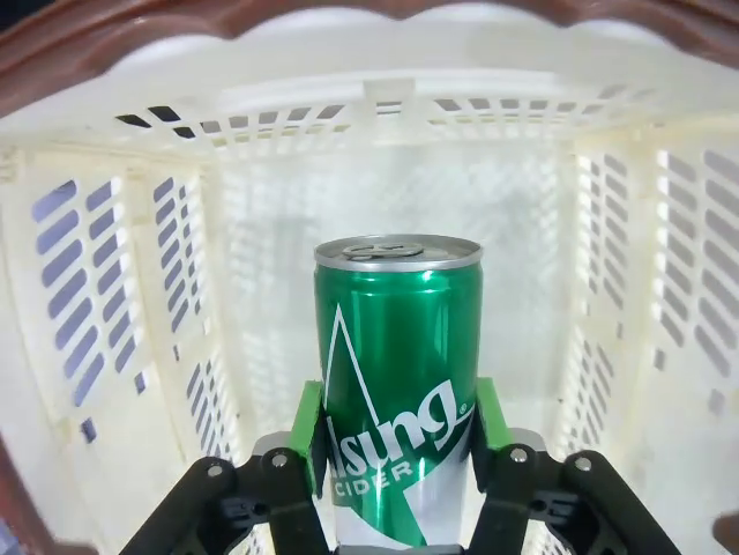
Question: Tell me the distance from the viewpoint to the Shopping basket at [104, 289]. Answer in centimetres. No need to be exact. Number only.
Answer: 15

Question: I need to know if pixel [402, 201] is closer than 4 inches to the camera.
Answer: No.

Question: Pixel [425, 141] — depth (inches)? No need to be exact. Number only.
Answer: 9

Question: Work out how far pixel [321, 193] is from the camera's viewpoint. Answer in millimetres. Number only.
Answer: 250

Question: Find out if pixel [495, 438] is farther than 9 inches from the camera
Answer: No.

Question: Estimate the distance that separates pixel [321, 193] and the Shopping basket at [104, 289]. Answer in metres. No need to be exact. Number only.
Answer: 0.14

